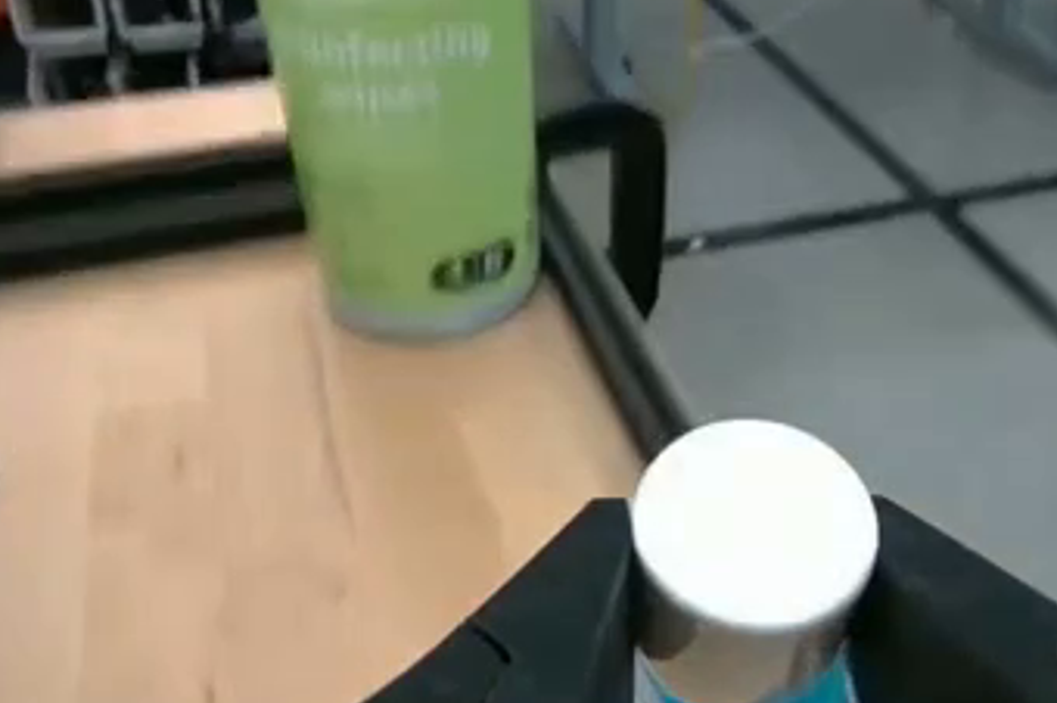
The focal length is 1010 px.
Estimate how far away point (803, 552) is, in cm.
9.2
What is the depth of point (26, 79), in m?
2.033
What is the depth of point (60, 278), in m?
0.483
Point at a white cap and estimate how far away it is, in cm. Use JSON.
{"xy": [753, 511], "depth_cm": 9.6}
